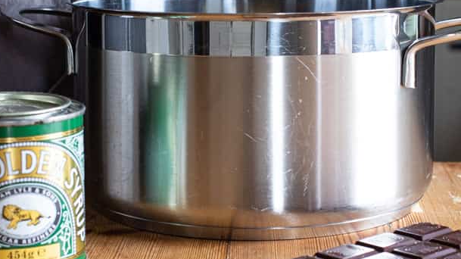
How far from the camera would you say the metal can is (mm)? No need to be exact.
663
